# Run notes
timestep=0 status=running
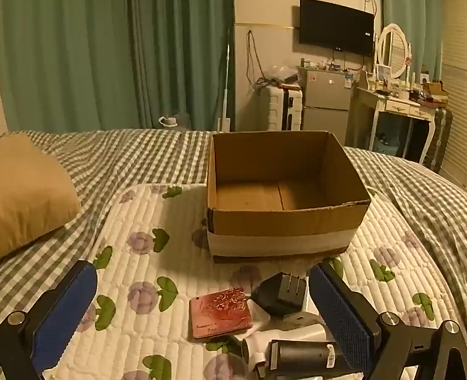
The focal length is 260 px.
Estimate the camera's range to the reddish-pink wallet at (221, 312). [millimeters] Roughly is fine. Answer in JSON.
{"result_mm": 289}
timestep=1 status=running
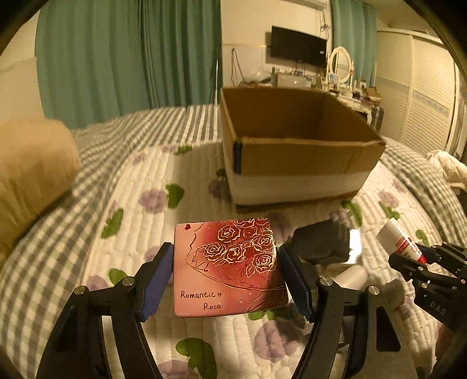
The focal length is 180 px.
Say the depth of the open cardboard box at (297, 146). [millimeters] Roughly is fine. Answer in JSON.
{"result_mm": 166}
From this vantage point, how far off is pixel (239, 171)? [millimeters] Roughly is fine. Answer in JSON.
{"result_mm": 189}
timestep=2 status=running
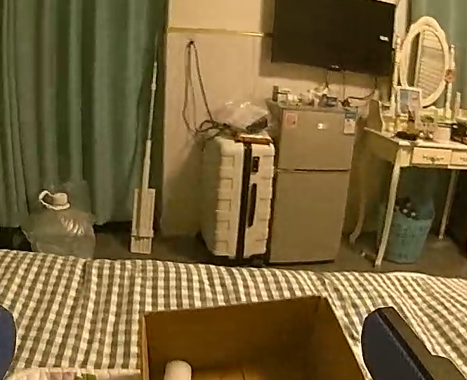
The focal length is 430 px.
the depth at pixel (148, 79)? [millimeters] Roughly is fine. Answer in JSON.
{"result_mm": 2280}
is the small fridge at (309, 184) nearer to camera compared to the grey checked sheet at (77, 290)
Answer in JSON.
{"result": false}
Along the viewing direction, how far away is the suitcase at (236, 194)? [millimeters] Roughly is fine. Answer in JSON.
{"result_mm": 2034}
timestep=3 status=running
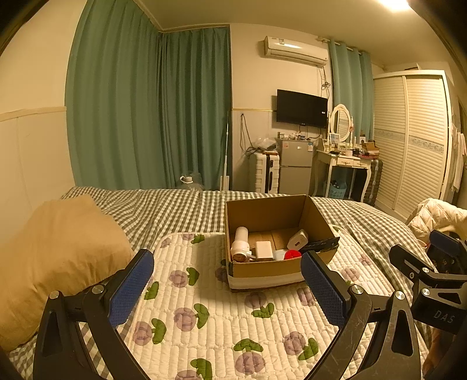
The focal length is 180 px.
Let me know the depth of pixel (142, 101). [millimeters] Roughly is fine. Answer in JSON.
{"result_mm": 1509}
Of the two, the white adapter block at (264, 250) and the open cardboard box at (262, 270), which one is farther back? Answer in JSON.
{"result": "white adapter block"}
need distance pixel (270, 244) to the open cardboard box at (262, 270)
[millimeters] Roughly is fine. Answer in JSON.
{"result_mm": 164}
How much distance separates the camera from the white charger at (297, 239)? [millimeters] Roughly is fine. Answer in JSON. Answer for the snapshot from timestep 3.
{"result_mm": 387}
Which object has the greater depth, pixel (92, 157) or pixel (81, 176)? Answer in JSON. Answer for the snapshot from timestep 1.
{"result": "pixel (92, 157)"}
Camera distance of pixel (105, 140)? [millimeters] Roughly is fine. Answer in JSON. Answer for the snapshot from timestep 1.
{"result_mm": 375}
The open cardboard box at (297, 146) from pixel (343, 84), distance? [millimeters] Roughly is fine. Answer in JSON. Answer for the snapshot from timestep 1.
{"result_mm": 2498}
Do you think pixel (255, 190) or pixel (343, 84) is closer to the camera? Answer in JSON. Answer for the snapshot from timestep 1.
{"result": "pixel (255, 190)"}
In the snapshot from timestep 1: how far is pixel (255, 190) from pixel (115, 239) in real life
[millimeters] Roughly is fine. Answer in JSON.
{"result_mm": 183}
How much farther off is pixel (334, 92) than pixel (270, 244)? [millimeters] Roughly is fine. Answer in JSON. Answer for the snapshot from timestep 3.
{"result_mm": 1388}
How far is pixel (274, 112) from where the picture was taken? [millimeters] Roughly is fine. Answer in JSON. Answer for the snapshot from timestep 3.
{"result_mm": 2044}
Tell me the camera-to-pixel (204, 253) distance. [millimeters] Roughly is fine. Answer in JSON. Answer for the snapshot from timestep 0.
{"result_mm": 380}
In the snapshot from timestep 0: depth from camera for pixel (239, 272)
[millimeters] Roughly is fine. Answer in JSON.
{"result_mm": 362}
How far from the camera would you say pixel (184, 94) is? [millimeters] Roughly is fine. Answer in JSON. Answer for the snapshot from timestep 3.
{"result_mm": 2005}
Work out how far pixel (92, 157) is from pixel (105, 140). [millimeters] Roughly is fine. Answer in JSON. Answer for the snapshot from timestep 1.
{"result_mm": 121}
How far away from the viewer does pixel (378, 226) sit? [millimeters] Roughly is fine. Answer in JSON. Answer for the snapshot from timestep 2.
{"result_mm": 2409}
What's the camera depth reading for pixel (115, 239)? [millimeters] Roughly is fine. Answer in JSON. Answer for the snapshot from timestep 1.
{"result_mm": 186}
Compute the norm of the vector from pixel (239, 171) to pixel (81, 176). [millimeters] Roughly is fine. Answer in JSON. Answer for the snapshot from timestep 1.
{"result_mm": 248}
